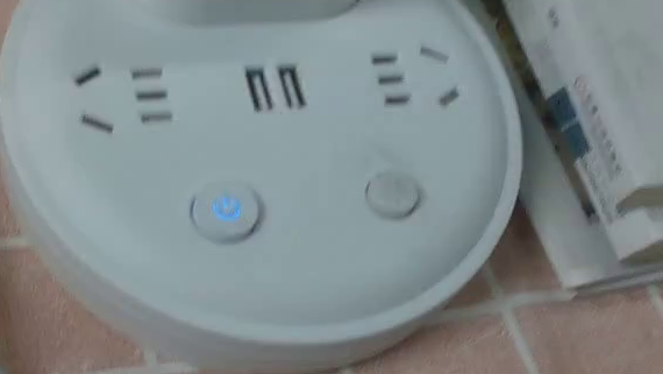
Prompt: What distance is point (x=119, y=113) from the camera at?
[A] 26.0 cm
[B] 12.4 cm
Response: A

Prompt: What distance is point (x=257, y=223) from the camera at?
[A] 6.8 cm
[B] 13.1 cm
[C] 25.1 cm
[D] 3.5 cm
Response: C

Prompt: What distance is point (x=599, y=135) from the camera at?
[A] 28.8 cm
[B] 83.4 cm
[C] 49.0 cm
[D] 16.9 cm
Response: A

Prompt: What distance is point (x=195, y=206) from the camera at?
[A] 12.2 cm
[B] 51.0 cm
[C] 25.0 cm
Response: C

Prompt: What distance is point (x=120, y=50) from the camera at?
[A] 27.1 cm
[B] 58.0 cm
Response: A

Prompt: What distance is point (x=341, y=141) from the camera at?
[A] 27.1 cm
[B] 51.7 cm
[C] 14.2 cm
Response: A

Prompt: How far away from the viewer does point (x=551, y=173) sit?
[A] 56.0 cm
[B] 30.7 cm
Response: B

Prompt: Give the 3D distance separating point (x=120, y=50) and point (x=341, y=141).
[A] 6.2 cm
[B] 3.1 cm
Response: A

